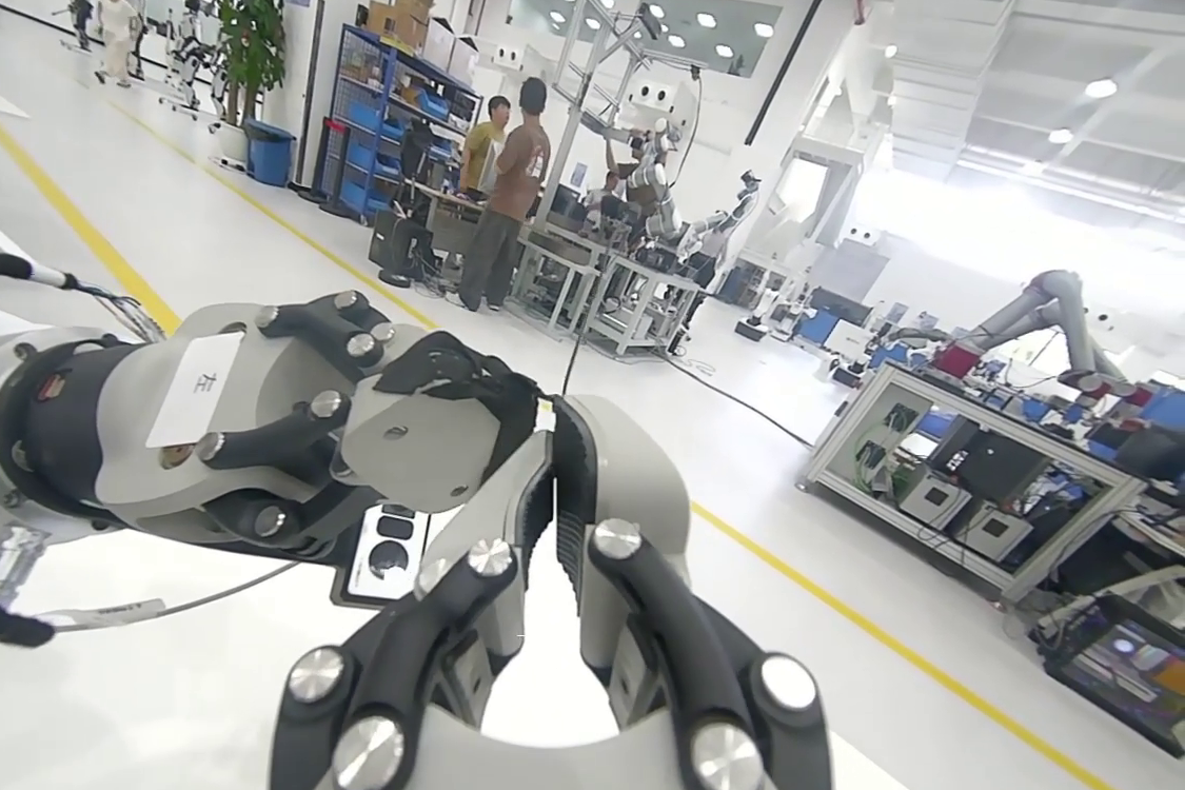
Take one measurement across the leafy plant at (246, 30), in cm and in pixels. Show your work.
Actual size ≈ 53.8 cm
Endpoints: (221, 33), (284, 27)
Apparent size = sqrt((284 - 221)^2 + (33 - 27)^2) = 63 px
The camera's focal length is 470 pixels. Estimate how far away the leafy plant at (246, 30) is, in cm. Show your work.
Depth = focal length * actual size / apparent size = 470 * 53.8 / 63 = 401.4 cm
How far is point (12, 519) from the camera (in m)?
0.146
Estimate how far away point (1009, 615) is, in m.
2.547
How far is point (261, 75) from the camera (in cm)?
445.9
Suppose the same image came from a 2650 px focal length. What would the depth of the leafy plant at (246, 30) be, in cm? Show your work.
Depth = focal length * actual size / apparent size = 2650 * 53.8 / 63 = 2263.0 cm
